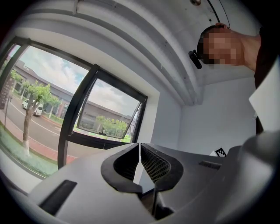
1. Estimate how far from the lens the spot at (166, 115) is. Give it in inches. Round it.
Maybe 41 in.
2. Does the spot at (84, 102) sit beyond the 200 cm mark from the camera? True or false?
False
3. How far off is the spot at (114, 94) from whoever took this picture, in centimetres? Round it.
Depth: 88 cm.
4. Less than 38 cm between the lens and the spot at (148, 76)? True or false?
False
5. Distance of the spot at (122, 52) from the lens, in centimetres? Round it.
Close to 58 cm.
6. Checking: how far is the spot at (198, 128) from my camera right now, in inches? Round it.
Estimated at 45 in.
